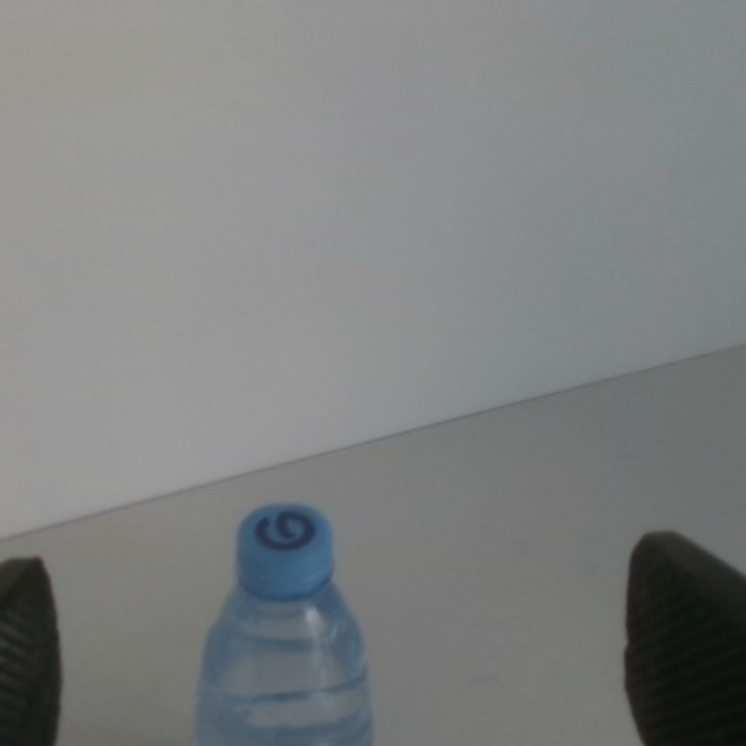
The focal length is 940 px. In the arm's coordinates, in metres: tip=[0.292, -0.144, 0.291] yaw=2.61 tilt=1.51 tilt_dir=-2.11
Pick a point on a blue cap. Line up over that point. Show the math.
Blue cap: at (289, 570)
Spot straight below the gripper: below the image
Offset right in the image: about -0.010 m
Offset up in the image: about 0.159 m
Image right, in the arm's axes = (cos(yaw), sin(yaw)) = (cos(2.61), sin(2.61)) = (-0.862, 0.507)
Image up, in the arm's axes = (-sin(yaw), cos(yaw)) = (-0.507, -0.862)
Move = offset right * image right + offset up * image up = -0.010 * (-0.862, 0.507) + 0.159 * (-0.507, -0.862) = (-0.072, -0.142) m
Goal = tip + move = (0.292, -0.144) + (-0.072, -0.142) = (0.220, -0.286) m
Length of the move = sqrt((-0.072)^2 + (-0.142)^2) = 0.159 m
Already lined up (within 0.02 m)? 0.159 >= 0.02, so no
